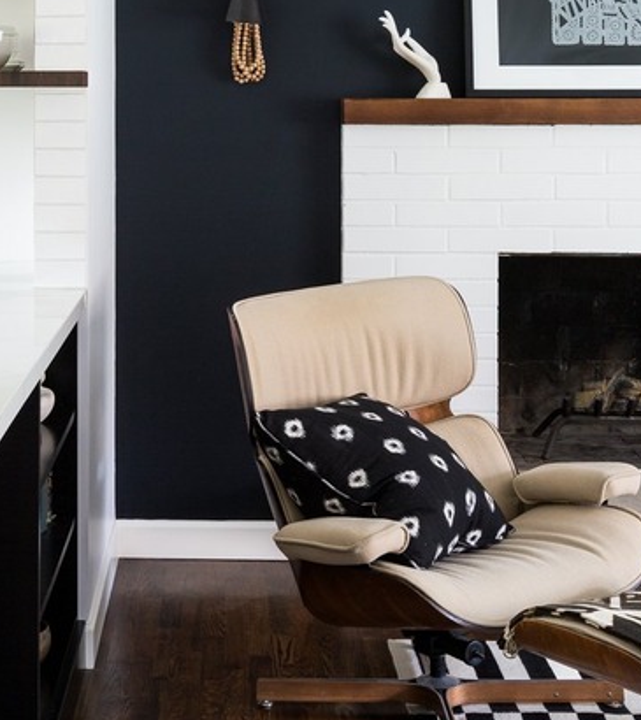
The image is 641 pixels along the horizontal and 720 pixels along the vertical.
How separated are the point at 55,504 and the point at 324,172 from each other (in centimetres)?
151

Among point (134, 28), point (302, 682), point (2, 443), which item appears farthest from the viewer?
point (134, 28)

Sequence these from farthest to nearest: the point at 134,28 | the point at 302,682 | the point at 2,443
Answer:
the point at 134,28 → the point at 302,682 → the point at 2,443

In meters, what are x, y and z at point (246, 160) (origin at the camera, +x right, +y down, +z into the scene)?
(-0.23, -0.61, 4.12)

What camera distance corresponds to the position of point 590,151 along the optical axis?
4037 mm

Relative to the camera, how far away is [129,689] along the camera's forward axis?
3.30m

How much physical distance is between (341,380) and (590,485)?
2.03ft

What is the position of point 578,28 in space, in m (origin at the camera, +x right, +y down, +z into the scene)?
(0.78, -1.00, 4.06)

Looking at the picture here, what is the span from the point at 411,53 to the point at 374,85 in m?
0.17

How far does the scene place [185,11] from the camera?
13.2ft

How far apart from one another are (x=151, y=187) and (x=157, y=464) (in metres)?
0.86

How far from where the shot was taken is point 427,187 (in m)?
4.05

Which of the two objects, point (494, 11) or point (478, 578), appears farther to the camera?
point (494, 11)

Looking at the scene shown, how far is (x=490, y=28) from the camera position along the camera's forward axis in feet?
13.3

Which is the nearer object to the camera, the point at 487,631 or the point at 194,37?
the point at 487,631

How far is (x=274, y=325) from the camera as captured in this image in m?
3.21

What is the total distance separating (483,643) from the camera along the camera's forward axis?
11.5ft

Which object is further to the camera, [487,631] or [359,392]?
[359,392]

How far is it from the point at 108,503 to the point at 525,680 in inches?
54.0

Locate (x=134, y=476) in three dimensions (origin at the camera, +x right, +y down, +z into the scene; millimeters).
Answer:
(-581, 363, 4224)

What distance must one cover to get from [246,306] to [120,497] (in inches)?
50.8

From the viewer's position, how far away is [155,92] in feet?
13.4

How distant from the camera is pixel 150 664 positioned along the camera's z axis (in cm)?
345
